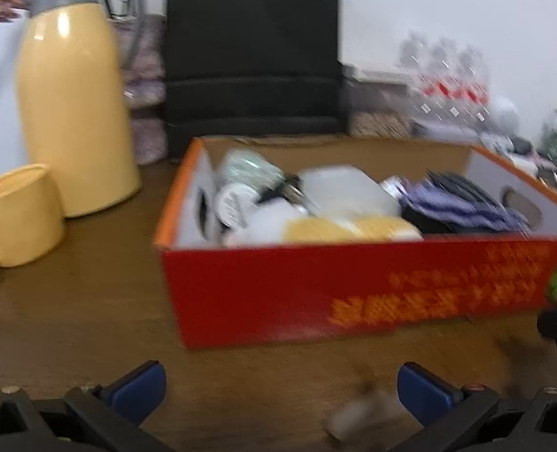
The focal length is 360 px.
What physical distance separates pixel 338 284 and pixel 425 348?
0.246 ft

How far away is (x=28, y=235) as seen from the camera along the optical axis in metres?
0.286

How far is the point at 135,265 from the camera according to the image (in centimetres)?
28.6

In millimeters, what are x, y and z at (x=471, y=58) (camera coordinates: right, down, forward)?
(364, -339, 566)

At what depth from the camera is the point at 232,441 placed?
0.483 feet

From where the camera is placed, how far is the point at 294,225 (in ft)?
0.719

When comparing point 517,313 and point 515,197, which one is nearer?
point 517,313

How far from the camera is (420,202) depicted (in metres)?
0.244

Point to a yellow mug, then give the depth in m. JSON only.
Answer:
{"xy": [12, 219], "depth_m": 0.271}

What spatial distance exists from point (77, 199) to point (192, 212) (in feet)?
0.690

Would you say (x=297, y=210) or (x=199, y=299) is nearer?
(x=199, y=299)

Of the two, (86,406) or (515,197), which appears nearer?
(86,406)

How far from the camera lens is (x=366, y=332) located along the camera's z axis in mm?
206

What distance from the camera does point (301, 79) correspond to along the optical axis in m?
0.494

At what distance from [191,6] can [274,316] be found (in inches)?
18.27

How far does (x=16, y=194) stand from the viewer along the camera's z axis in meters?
0.267

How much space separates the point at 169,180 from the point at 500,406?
18.04 inches

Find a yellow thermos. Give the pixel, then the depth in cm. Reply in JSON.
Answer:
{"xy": [75, 101], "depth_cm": 32.8}

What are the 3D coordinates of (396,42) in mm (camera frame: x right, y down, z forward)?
(212, -348, 576)

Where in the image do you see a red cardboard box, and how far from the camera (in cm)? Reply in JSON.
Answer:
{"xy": [379, 289], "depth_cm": 18.9}
